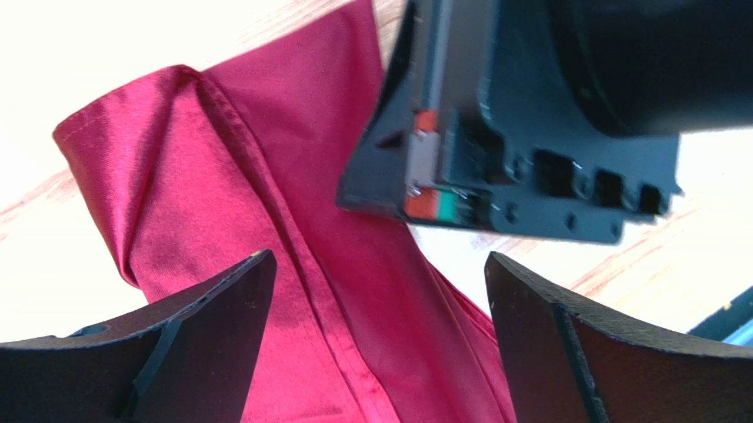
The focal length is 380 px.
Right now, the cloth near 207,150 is 110 mm from the gripper tips.
